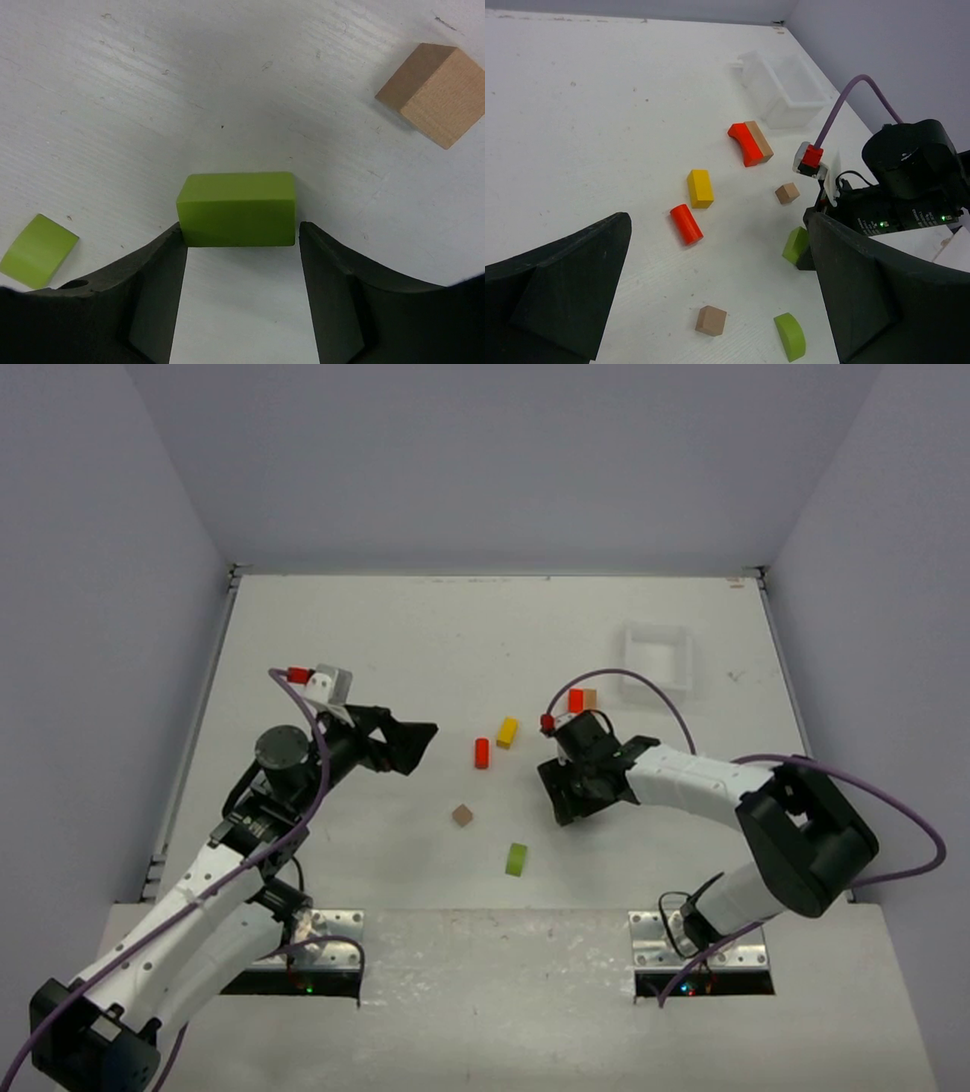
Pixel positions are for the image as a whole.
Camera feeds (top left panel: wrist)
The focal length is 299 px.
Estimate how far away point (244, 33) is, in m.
0.115
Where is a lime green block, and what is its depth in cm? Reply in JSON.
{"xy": [236, 209], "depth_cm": 12.7}
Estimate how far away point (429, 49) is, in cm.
10.4
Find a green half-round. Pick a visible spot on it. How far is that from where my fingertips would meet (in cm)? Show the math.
Where the fingertips would meet: pixel (245, 222), depth ≈ 14.9 cm
Green half-round: pixel (37, 249), depth ≈ 16.1 cm
Forward = object depth - fingertip depth = 16.1 - 14.9 = 1.2 cm
Right of the fingertips ≈ -11.4 cm
Down from the fingertips ≈ 1.7 cm
Distance = sqrt(forward^2 + right^2 + down^2) = sqrt(1.2^2 + (-11.4)^2 + 1.7^2) = 11.6 cm
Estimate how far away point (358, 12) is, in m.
0.109
